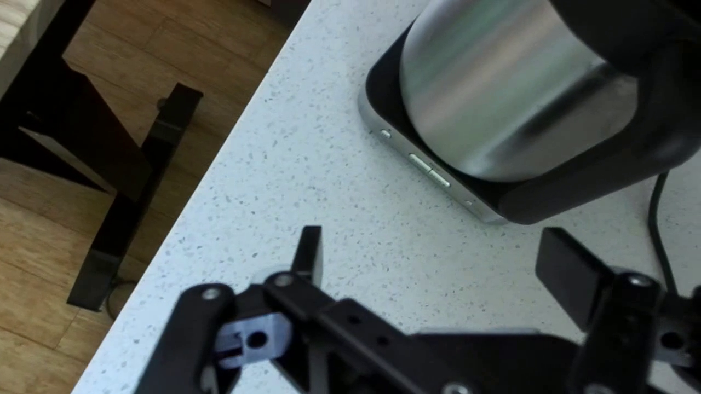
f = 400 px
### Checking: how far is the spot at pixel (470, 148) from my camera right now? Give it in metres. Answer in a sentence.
The z-distance from the camera to the spot at pixel (470, 148) is 0.268 metres.

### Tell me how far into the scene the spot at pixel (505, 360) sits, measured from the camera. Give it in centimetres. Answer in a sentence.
The z-distance from the camera to the spot at pixel (505, 360) is 8.6 centimetres.

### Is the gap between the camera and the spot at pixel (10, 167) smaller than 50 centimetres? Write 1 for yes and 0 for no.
0

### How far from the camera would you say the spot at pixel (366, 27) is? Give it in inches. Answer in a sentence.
From the viewpoint of this photo, the spot at pixel (366, 27) is 14.1 inches away.

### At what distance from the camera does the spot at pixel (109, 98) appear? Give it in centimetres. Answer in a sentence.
In camera coordinates, the spot at pixel (109, 98) has a depth of 116.6 centimetres.

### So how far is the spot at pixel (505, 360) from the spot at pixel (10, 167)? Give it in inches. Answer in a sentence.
Measured point to point, the spot at pixel (505, 360) and the spot at pixel (10, 167) are 52.8 inches apart.

